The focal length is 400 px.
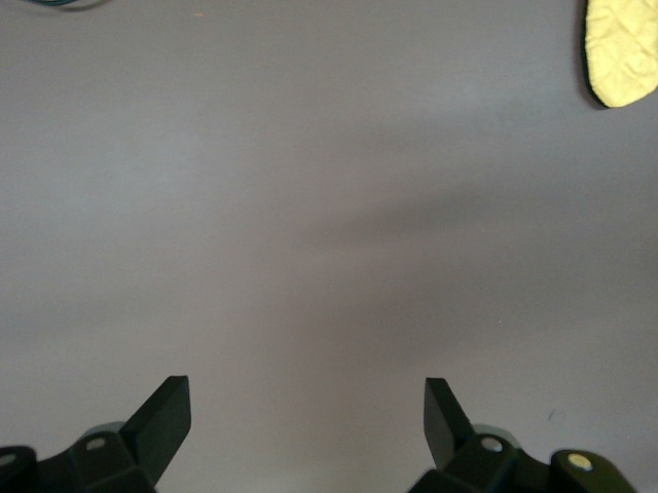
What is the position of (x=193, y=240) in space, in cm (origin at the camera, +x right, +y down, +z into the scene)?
(-15.9, -1.2, 45.8)

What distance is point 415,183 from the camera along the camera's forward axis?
47.0 cm

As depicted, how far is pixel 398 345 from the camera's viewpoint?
0.518 meters

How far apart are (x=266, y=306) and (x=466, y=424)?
1.272 ft

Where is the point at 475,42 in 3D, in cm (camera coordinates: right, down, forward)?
(16.0, -23.3, 44.1)

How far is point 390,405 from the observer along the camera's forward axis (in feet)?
1.767

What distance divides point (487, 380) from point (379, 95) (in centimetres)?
40.2

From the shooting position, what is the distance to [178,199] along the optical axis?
44.6 cm

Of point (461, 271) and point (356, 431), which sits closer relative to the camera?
point (461, 271)

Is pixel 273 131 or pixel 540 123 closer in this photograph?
pixel 273 131

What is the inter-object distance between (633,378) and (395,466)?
14.51 inches

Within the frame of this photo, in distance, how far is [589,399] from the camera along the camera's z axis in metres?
0.573

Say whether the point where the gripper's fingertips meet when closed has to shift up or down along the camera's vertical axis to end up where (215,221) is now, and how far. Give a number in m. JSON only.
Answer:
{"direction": "up", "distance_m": 0.096}

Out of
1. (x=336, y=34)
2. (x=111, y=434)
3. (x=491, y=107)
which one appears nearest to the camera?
(x=111, y=434)

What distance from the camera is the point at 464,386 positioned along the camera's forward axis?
0.545 m

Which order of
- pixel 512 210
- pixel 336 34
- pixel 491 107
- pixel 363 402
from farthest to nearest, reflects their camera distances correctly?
1. pixel 363 402
2. pixel 512 210
3. pixel 491 107
4. pixel 336 34

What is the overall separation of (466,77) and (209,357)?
45.1 cm

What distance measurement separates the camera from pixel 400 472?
0.568 meters

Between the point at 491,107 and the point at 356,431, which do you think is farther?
the point at 356,431

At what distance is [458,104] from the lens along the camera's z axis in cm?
45.4

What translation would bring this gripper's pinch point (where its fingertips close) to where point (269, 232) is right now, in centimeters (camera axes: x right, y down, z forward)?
(-6.2, -8.4, 30.0)

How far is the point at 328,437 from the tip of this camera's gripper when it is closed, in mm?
422

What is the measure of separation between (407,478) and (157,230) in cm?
48.2

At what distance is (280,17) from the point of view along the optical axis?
414 mm

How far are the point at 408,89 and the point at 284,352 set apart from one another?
0.347 meters

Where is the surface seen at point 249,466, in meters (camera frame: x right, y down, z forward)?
(-0.113, 0.294, 0.538)

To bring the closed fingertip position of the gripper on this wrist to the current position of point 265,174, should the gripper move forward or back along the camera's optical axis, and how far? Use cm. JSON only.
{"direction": "forward", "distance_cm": 28.5}
